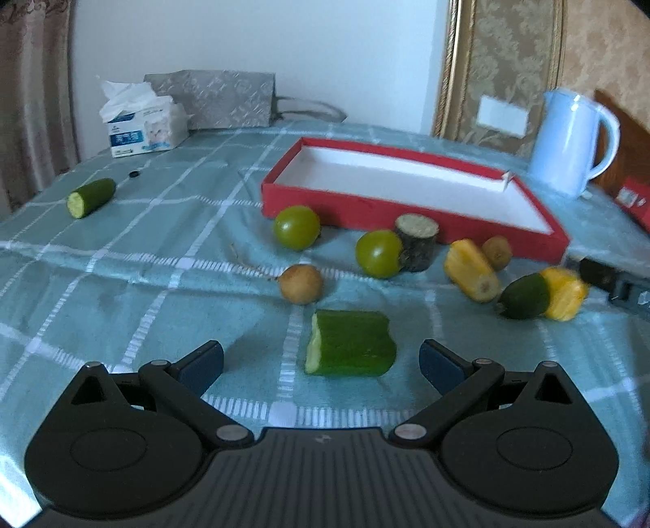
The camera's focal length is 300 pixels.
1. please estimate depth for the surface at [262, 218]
27.4 cm
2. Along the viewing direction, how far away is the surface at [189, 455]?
4.9 cm
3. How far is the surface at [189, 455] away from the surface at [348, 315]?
10.6 cm
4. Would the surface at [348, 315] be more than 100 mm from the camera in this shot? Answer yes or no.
Yes
